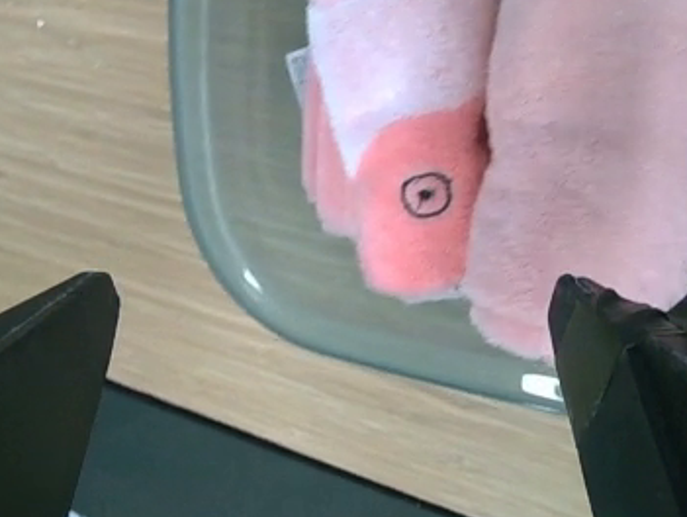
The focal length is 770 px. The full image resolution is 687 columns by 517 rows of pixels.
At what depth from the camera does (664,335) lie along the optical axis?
0.11 meters

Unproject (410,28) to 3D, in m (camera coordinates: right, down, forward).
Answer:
(0.024, -0.085, 0.277)

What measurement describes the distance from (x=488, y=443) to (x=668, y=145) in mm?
212

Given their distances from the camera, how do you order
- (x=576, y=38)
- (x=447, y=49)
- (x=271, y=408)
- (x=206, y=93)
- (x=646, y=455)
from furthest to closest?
(x=271, y=408)
(x=206, y=93)
(x=447, y=49)
(x=576, y=38)
(x=646, y=455)

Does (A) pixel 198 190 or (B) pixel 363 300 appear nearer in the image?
(A) pixel 198 190

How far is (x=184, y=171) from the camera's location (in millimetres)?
322

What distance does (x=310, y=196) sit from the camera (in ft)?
1.20

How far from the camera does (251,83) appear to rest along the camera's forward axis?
1.275ft

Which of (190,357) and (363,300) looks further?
(190,357)

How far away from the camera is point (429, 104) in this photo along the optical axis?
0.937 ft

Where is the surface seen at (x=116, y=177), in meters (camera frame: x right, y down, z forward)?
(-0.132, -0.047, 0.442)

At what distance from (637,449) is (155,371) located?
1.295 feet

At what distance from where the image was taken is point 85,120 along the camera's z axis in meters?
0.44

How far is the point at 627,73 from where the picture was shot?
0.755 feet

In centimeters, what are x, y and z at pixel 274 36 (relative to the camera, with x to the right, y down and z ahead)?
(-3.4, -11.2, 37.8)

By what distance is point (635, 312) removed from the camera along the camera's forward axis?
4.86 inches

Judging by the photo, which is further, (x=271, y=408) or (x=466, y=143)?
(x=271, y=408)

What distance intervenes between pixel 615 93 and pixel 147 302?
12.29 inches

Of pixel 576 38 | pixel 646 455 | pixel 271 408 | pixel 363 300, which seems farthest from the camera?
pixel 271 408

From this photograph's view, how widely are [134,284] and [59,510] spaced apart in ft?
1.13

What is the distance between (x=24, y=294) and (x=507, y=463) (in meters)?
0.32

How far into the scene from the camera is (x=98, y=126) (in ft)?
1.43

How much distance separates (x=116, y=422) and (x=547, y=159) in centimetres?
35.0
